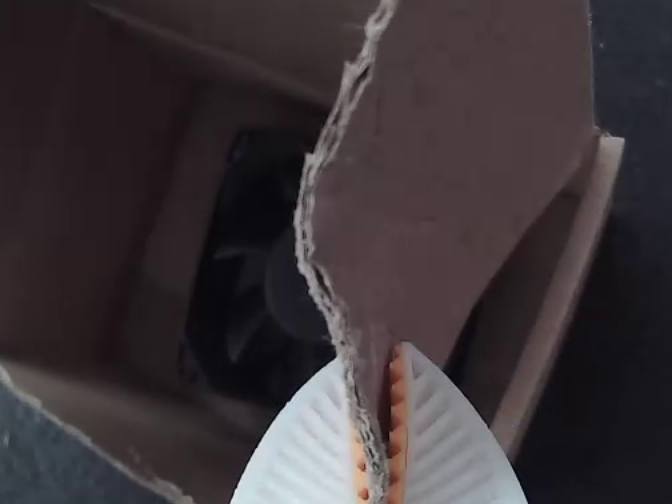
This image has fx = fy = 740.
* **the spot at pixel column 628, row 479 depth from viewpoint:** 8.8in
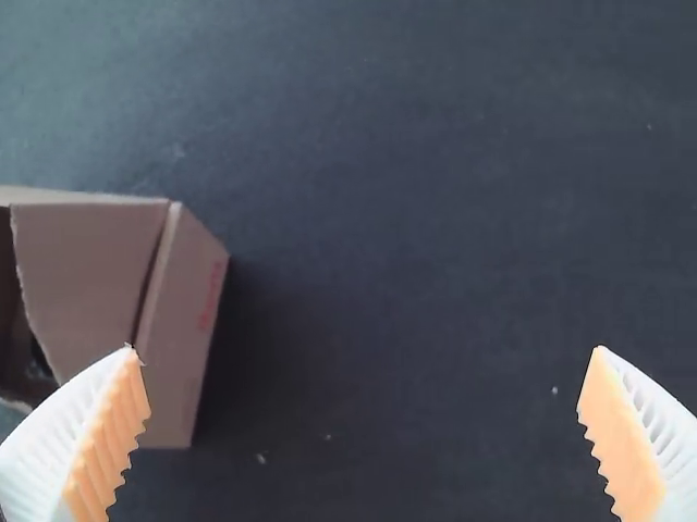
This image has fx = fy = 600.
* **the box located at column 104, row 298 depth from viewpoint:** 9.8in
